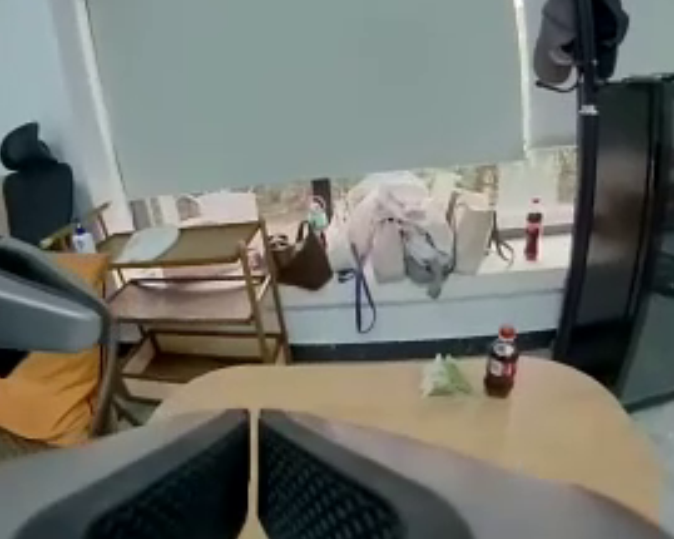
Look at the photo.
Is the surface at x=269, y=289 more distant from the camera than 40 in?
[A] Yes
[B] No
[A] Yes
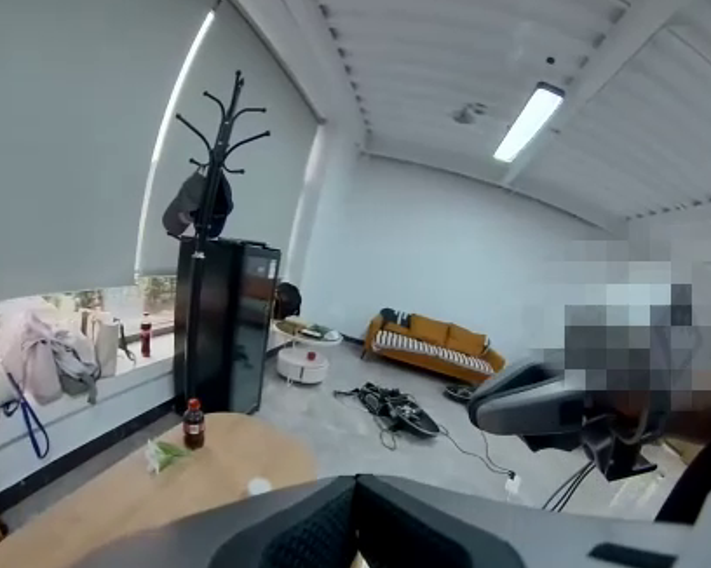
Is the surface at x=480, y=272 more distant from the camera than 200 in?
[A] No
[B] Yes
[A] No
